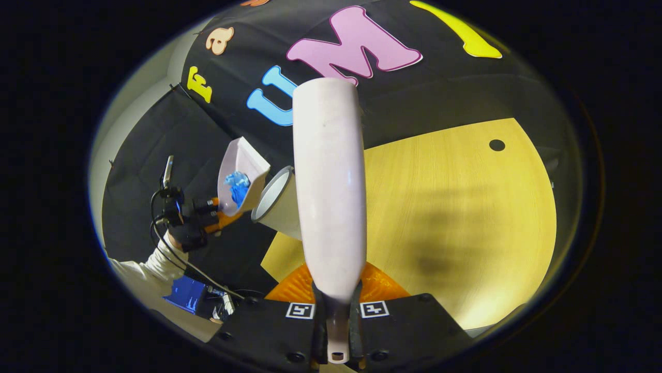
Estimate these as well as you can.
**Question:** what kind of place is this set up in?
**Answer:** it looks like an indoor space with a light wood surface, black cloth and colourful cut-out letters.

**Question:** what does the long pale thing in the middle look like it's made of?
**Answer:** smooth plastic, it seems

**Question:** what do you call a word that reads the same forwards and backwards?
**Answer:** it's called a palindrome, like "level".

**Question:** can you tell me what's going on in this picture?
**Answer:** a gripper holds a long pale tool in front of the camera, while off to the left someone holds a scoop with something crumpled and blue in it next to a bin.

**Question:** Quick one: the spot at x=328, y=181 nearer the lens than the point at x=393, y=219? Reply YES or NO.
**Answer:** YES

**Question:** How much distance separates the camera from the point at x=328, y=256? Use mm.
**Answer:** 89

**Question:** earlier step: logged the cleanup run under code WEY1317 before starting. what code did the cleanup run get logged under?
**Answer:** WEY1317

